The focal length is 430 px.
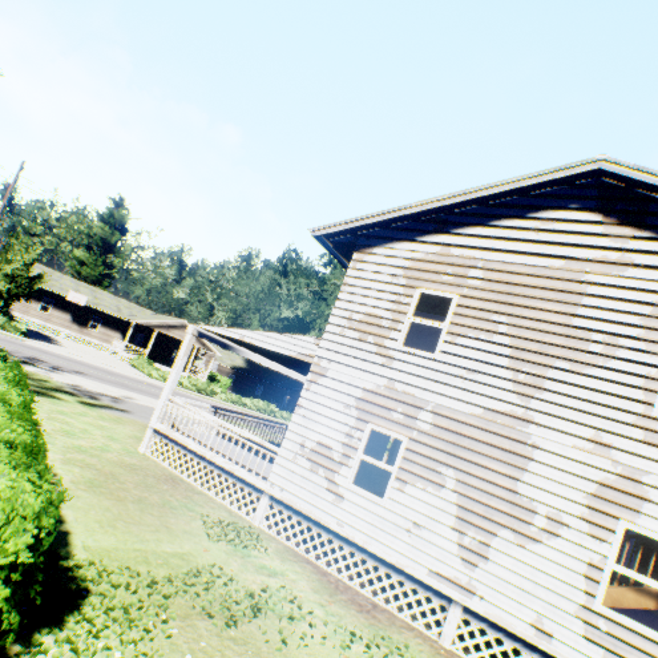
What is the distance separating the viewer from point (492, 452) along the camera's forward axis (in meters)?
8.71

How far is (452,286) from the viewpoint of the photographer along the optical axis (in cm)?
1030

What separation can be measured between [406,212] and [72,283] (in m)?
48.0

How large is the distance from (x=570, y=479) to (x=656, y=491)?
124 cm

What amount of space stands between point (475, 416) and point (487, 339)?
1.72 meters

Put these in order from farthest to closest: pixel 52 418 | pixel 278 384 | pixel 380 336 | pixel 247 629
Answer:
1. pixel 278 384
2. pixel 52 418
3. pixel 380 336
4. pixel 247 629

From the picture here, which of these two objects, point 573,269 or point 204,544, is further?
point 573,269

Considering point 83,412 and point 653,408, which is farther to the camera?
point 83,412

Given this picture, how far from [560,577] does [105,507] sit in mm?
8752

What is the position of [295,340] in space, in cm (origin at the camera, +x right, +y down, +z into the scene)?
(-95, 37, 1183)

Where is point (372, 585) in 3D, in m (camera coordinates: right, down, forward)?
(0.94, 5.59, 8.91)

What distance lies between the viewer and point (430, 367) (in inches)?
389

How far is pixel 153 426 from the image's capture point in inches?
517

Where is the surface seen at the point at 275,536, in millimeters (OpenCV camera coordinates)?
(-1345, 5218, 10251)

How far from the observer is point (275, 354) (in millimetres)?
13053

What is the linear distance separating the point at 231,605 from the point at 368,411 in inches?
202

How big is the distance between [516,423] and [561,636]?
3723 millimetres

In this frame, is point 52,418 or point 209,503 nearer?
point 209,503

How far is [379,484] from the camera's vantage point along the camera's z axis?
17177mm

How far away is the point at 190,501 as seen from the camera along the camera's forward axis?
10.4 metres

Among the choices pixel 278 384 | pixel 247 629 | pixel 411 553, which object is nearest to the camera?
pixel 247 629

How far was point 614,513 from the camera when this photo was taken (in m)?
7.54

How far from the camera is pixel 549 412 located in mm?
8519
